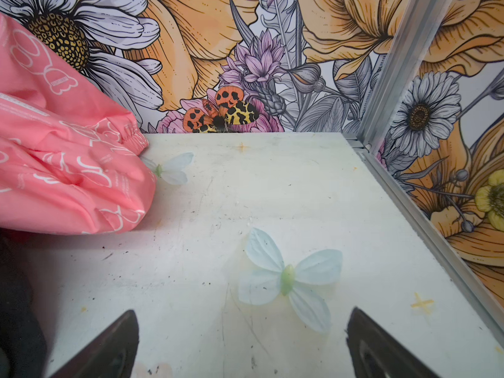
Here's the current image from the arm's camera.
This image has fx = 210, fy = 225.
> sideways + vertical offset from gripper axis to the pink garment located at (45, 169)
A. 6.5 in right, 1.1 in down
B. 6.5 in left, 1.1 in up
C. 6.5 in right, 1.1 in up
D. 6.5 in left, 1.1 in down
B
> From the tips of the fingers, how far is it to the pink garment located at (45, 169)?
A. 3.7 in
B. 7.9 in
B
